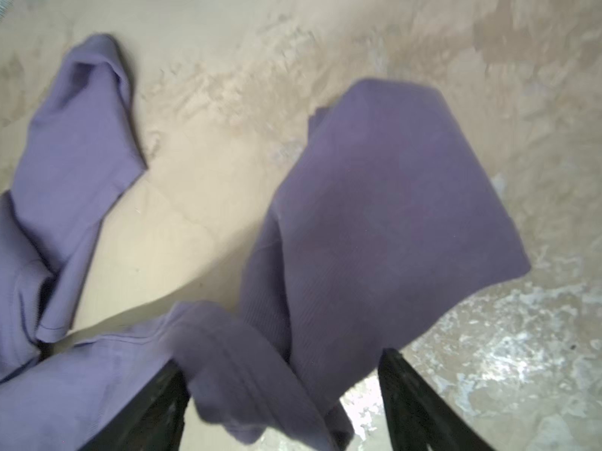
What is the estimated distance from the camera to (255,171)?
0.193 metres

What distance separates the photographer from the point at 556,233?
133mm

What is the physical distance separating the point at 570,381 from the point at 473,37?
0.172 meters

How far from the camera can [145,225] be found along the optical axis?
0.230 meters

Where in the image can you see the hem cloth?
(379, 195)

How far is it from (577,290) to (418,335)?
0.243 ft

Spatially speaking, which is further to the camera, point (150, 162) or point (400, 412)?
point (150, 162)

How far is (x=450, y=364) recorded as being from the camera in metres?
0.145

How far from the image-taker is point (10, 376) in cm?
25.6

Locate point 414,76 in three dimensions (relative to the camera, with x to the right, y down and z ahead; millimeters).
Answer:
(68, -84, 158)

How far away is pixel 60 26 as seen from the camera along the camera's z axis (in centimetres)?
30.3

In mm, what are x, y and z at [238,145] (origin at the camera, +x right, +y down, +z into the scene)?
(-50, -59, 199)

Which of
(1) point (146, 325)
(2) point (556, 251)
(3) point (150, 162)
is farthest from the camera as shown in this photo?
(3) point (150, 162)

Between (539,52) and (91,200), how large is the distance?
14.43 inches

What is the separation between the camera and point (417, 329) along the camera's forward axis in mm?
147

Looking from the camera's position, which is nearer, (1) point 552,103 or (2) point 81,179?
(1) point 552,103

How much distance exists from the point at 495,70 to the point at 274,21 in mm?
152

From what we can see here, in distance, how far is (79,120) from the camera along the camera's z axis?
0.248 metres
